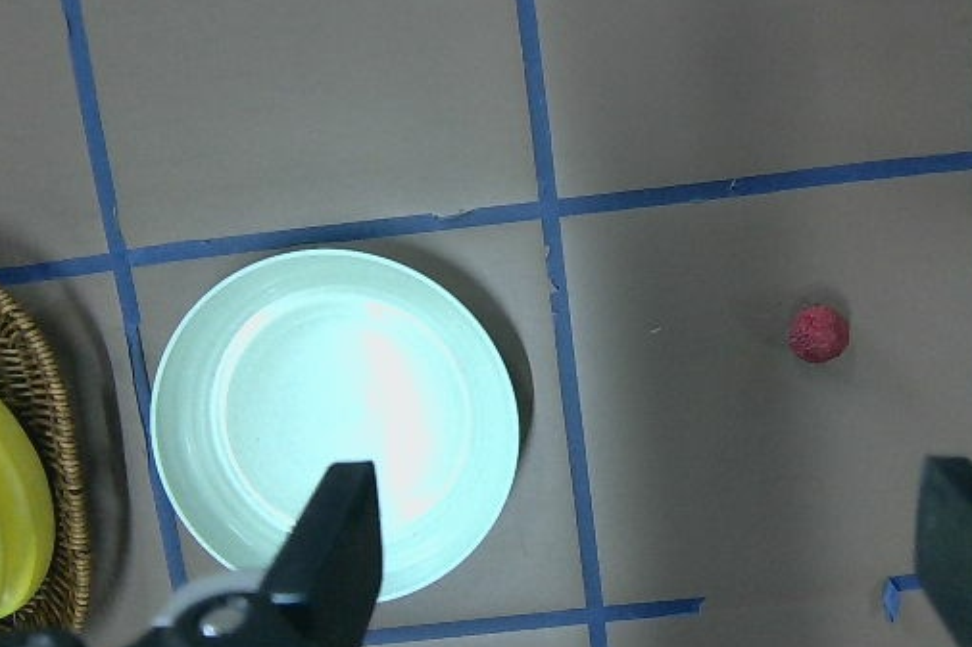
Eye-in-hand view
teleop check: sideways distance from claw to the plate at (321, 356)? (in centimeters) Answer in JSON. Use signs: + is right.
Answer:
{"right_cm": -16.2}
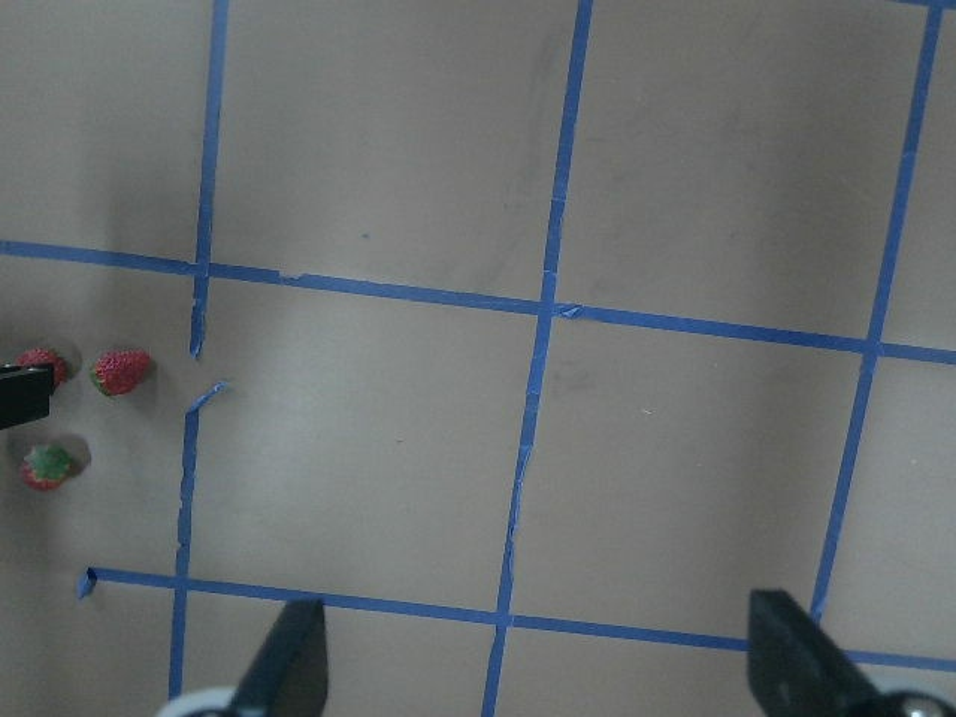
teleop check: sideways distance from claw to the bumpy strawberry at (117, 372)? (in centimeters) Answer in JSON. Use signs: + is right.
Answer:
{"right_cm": -26.2}
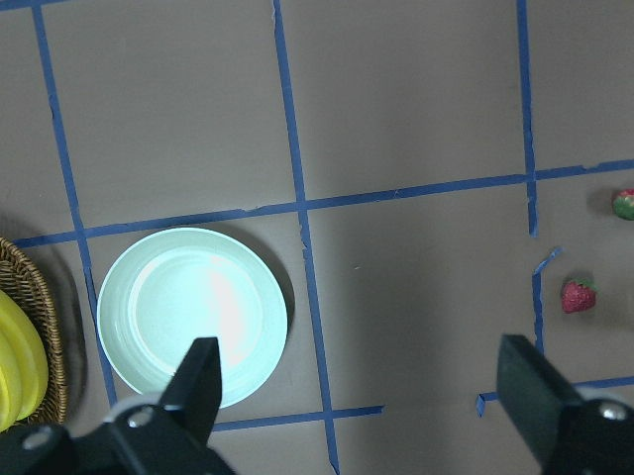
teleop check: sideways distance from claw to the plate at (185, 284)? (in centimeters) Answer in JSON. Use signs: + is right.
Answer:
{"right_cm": -16.7}
